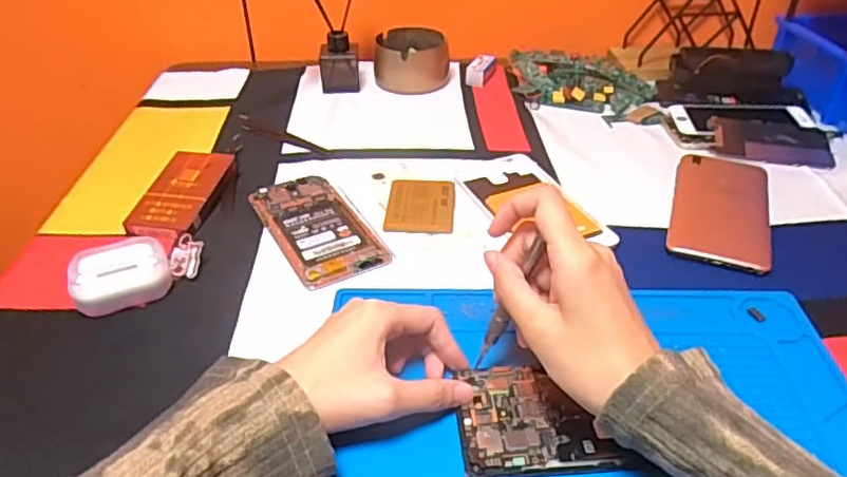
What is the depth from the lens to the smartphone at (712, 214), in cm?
54.1
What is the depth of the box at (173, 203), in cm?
55.2
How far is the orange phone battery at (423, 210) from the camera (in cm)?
54.2
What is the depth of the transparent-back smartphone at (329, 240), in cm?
52.7
